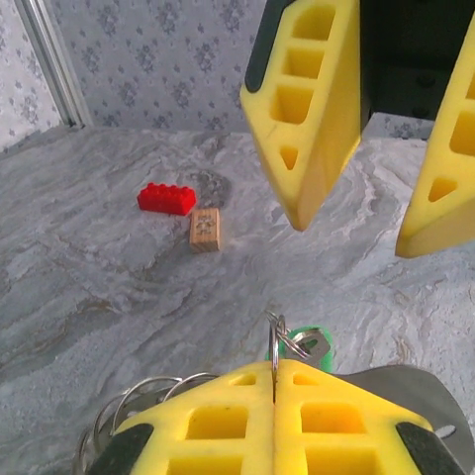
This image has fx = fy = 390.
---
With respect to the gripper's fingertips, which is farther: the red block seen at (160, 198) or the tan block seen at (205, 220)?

red block

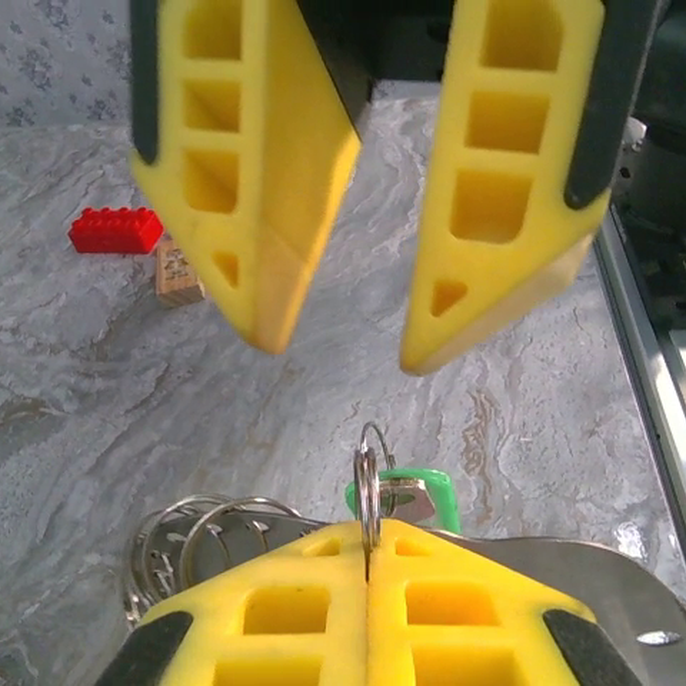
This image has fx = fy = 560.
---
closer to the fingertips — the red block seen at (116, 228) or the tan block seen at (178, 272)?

tan block

